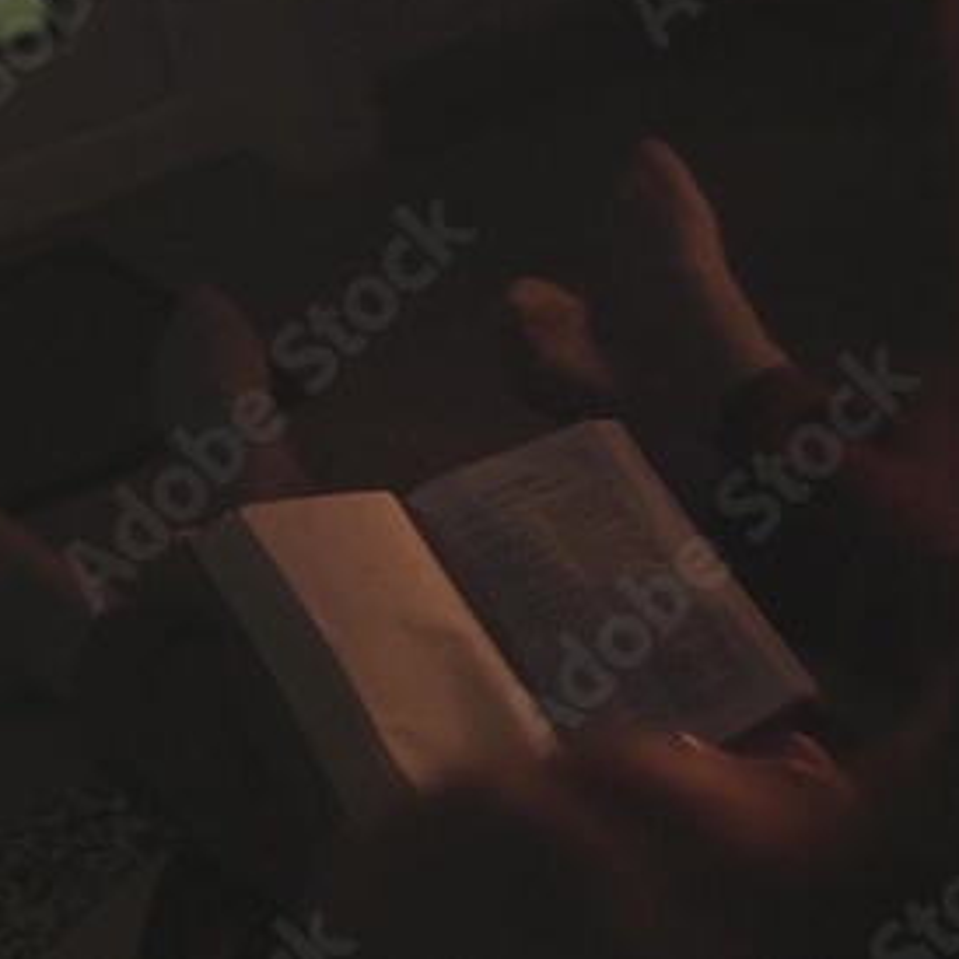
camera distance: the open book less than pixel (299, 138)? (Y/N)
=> Y
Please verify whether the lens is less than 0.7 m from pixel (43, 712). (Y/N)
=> N
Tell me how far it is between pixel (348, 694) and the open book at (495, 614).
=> 0.13 m
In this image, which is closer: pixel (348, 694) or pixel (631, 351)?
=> pixel (348, 694)
